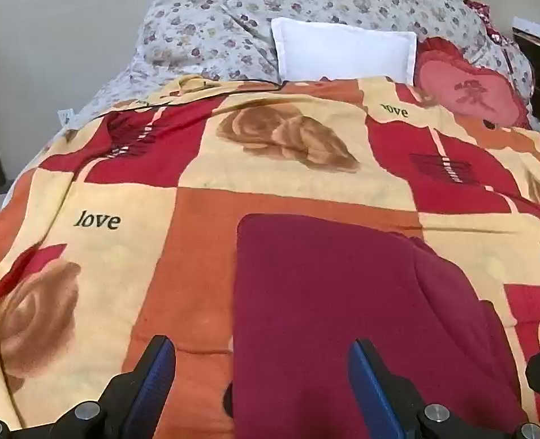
Measure the straight-line distance from the patterned blanket seen at [129, 186] to the white pillow seen at [344, 53]. Measure in millimeters.
Approximately 729 mm.
State how much farther from the camera the red heart cushion seen at [474, 90] is than the surface at [353, 198]. Measure in millimeters.
Approximately 491 mm.
camera to the patterned blanket seen at [129, 186] distance pls
Measure in millimeters.
Approximately 359 mm.
Report the point-to-point distance between the red heart cushion seen at [474, 90] and the dark red garment seen at [338, 344]. Measure in millimeters.
Approximately 976 mm.
distance from camera to the dark red garment seen at [338, 344]? Measure in millimeters.
Approximately 197 mm.
How far into the scene is the surface at [319, 137], counting from the camera? Measure in millimeters.
Approximately 488 mm.
Would you say the white pillow seen at [344, 53] lies more than 1100 mm from where the camera is? (yes/no)
No.
i need the depth for the surface at [538, 292]
Measure in millimeters.
Approximately 287 mm.
